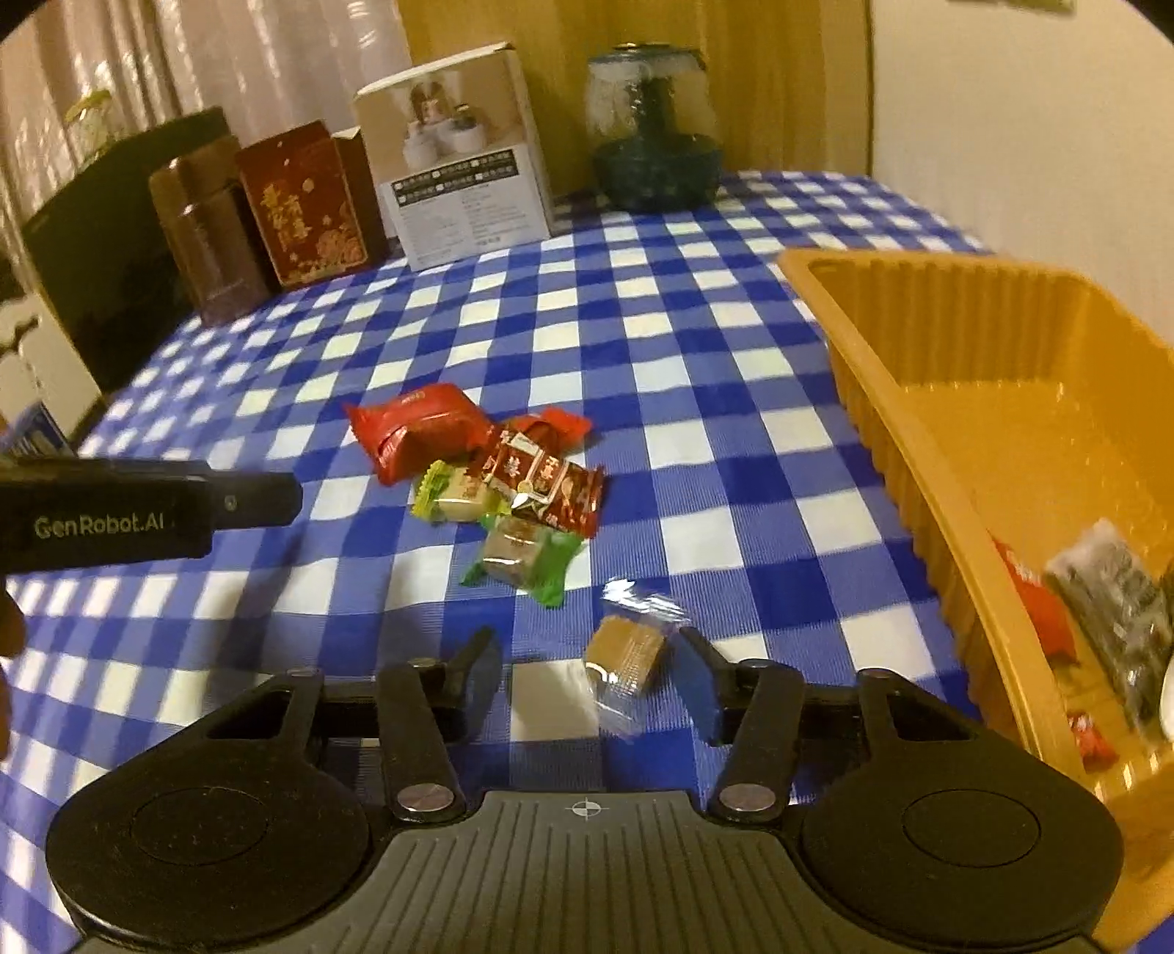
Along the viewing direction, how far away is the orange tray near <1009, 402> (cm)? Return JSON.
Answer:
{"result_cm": 22.0}
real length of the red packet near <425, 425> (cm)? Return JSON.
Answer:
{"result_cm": 5.5}
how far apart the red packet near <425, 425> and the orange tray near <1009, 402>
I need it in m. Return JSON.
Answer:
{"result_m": 0.292}
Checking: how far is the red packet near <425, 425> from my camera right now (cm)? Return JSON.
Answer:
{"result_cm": 23.1}
